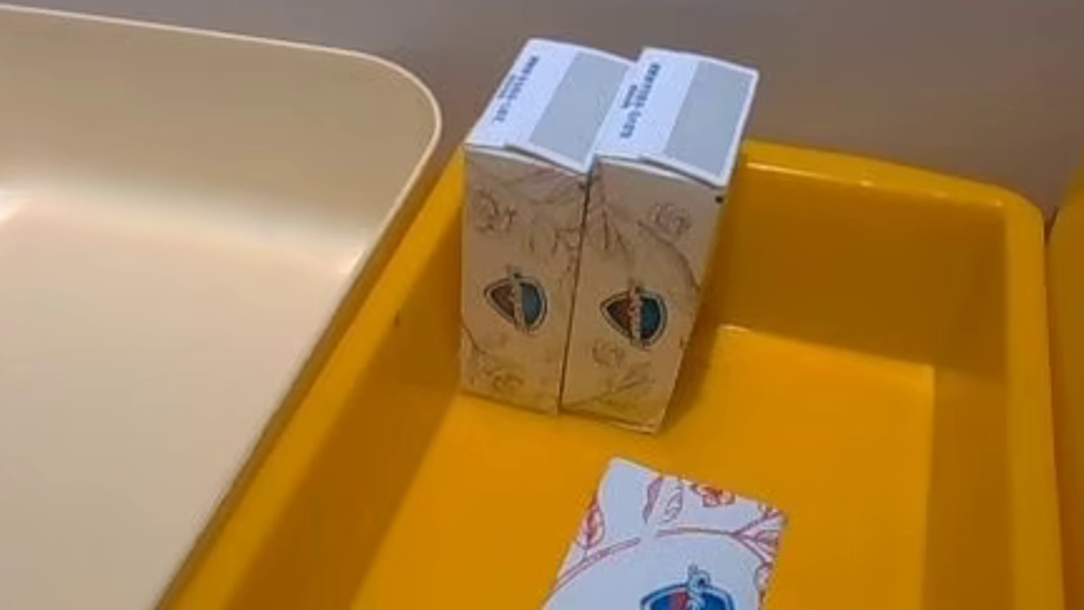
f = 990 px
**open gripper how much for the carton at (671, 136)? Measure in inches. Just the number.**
1.4

